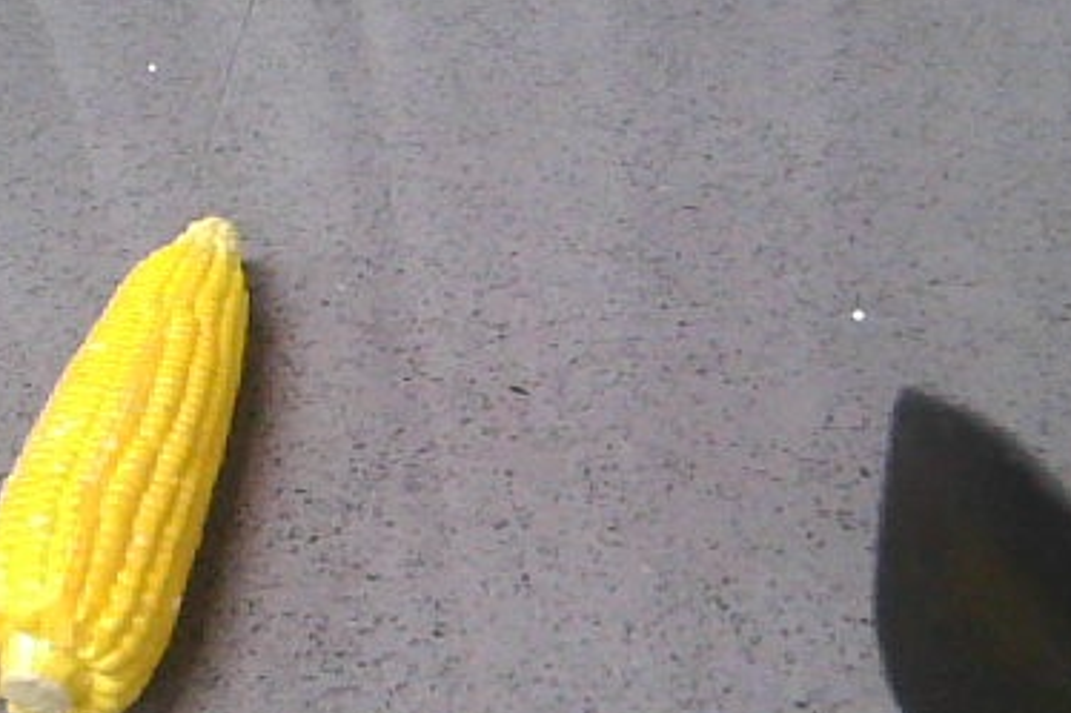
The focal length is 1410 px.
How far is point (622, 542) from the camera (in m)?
0.370
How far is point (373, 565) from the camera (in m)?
0.374
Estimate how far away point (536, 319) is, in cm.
44.9
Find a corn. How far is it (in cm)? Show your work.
Position in the image: (93, 528)
Endpoints: (26, 443), (206, 498)
Size in the image = sqrt((206 - 26)**2 + (498 - 443)**2) = 188 px
True size ~ 4.8 cm
Depth = focal length * true size / size in the image = 1410 * 4.8 / 188 = 36.0 cm
